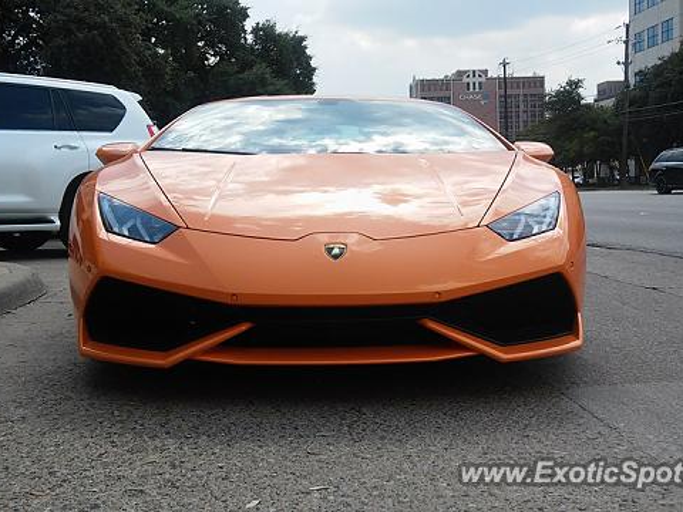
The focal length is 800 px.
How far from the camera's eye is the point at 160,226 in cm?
299

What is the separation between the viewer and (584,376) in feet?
10.8

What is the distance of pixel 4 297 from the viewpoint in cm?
498

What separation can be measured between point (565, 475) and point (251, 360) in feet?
3.61

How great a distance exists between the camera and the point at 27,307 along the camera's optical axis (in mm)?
5084

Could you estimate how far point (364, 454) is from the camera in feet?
8.00

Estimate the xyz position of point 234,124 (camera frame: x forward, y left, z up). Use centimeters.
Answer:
(422, 56, 69)

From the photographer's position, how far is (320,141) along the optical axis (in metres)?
4.00

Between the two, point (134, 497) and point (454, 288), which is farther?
point (454, 288)

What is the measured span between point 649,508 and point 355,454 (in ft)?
2.76

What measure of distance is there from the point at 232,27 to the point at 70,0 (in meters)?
18.2

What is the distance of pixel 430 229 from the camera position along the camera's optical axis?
297 cm

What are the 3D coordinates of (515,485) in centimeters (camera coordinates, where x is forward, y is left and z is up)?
(223, -48, -64)

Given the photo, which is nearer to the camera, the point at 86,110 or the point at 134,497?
the point at 134,497

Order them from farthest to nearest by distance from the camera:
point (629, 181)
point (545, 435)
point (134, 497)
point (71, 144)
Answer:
1. point (629, 181)
2. point (71, 144)
3. point (545, 435)
4. point (134, 497)

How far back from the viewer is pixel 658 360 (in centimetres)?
354

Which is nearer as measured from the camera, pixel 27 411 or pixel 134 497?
pixel 134 497

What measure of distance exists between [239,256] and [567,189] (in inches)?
57.3

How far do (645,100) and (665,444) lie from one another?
60.4 metres

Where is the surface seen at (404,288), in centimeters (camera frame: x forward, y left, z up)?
(277, -22, -11)

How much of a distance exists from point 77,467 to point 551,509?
1353 mm

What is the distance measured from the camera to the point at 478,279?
283cm

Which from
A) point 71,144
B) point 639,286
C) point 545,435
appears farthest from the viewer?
point 71,144
